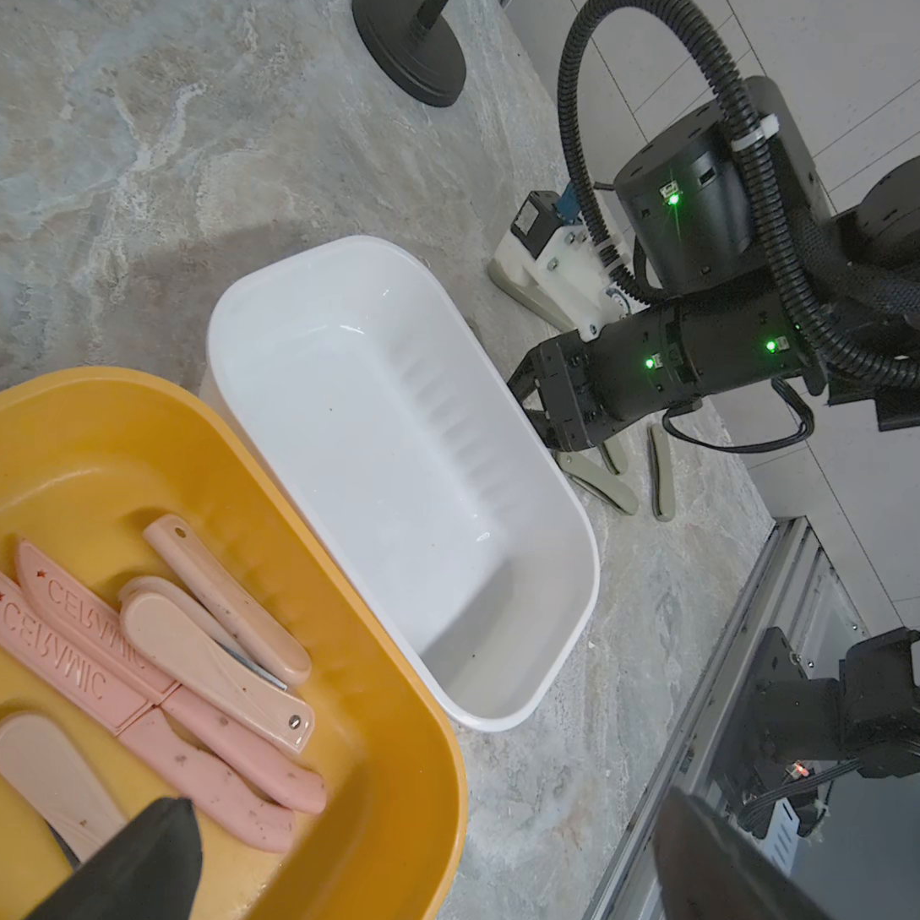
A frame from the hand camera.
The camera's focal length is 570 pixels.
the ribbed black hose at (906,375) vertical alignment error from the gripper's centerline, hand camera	up: 2.0 cm
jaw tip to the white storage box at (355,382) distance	28.6 cm
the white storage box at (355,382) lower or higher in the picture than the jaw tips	higher
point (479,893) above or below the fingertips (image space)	below
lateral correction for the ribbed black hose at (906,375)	right
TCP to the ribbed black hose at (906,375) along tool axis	16.8 cm
